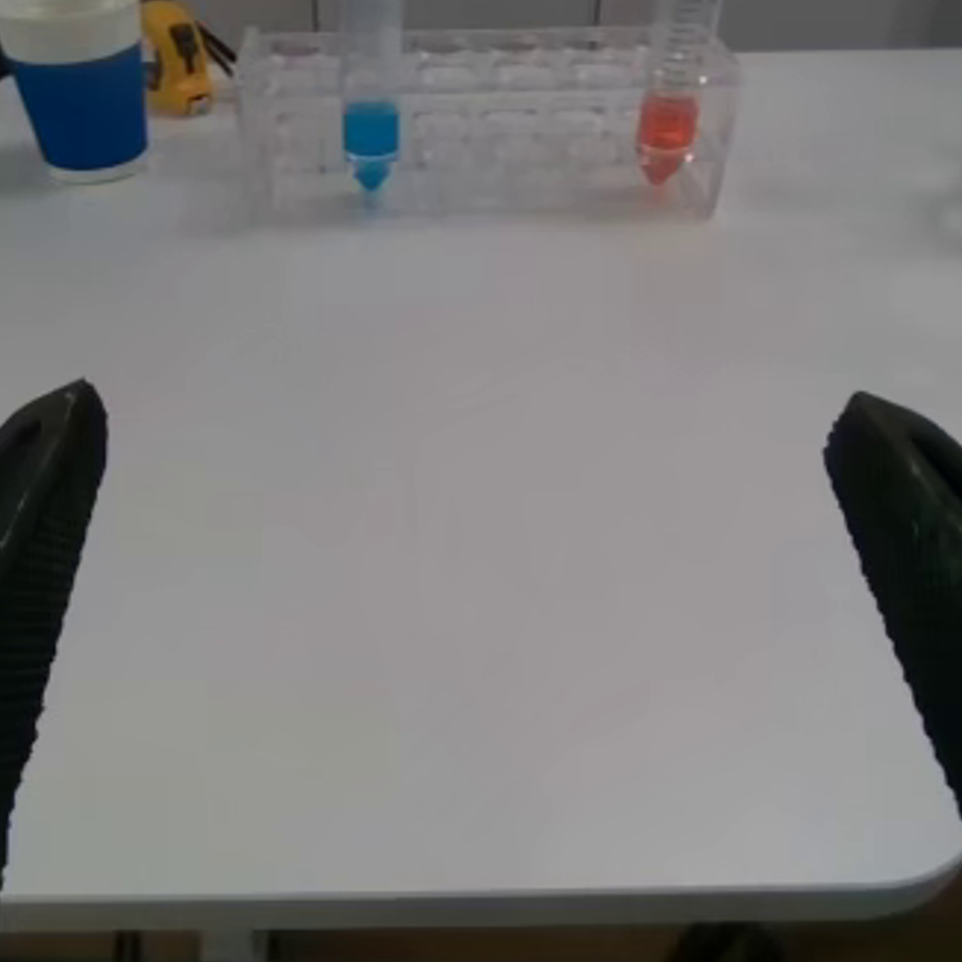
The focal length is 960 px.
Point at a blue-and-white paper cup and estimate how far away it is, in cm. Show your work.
Position in the image: (63, 19)
Endpoints: (16, 81), (142, 75)
Size in the image = √((142 - 16)² + (81 - 75)²) = 126 px
True size ≈ 6.4 cm
Distance = focal length × true size / size in the image = 960 × 6.4 / 126 = 48.8 cm
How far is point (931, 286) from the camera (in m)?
0.425
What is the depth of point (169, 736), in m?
0.258
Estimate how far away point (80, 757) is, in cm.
25.4
